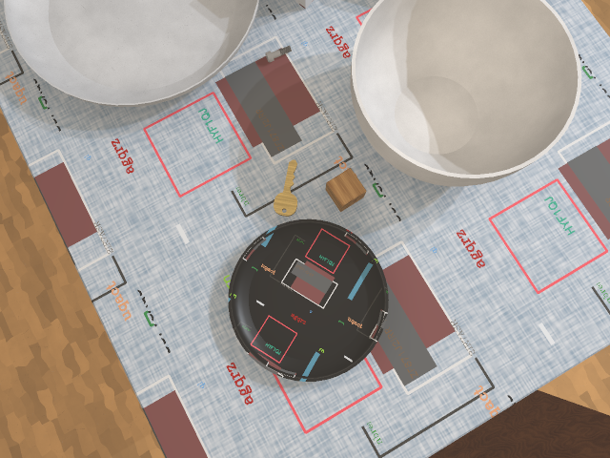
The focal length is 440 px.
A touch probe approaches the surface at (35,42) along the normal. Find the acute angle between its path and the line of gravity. 34 degrees
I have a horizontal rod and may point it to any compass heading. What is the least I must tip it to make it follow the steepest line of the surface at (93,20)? 0 degrees
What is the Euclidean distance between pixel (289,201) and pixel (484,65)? 212 mm
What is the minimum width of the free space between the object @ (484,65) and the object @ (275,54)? 78 mm
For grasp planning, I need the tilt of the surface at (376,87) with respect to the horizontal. 44 degrees
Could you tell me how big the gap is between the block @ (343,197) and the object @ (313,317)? 14 mm
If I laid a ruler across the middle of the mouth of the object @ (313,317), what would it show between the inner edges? 127 mm
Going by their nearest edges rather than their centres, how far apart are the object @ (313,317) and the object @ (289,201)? 11 mm
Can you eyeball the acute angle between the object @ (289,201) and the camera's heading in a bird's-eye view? 15 degrees
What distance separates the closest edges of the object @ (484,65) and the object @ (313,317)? 64 mm
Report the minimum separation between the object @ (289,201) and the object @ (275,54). 97 mm
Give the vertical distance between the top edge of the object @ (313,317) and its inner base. 12 mm
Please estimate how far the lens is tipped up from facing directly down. 10 degrees
